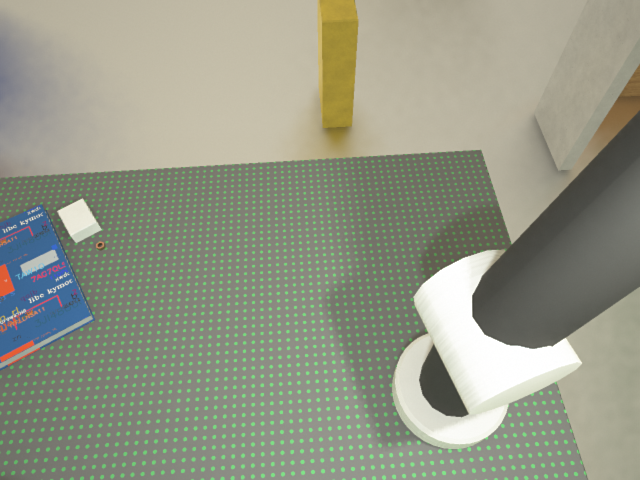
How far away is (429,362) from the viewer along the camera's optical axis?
44.3 cm

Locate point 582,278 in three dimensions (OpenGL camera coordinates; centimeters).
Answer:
(14.3, -2.1, -26.9)

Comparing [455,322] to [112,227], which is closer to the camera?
[455,322]

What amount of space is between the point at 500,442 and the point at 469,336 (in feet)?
0.712

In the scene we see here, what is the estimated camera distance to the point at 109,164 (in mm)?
1719

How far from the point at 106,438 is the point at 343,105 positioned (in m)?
1.417

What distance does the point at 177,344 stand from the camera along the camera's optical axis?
0.552m

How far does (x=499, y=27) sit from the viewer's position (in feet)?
6.919

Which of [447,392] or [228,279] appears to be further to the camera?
[228,279]

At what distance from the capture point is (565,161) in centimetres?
164.2

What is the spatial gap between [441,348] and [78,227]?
473 mm

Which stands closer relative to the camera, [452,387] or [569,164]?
[452,387]

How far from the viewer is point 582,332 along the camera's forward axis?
4.508 feet

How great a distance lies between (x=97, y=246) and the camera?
0.615m

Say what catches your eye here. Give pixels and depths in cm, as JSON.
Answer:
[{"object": "block", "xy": [79, 220], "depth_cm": 62.0}]

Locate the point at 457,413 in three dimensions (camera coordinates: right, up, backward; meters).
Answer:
(0.129, -0.163, -0.463)

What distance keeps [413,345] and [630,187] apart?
1.030 ft

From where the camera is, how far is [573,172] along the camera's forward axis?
168.0cm
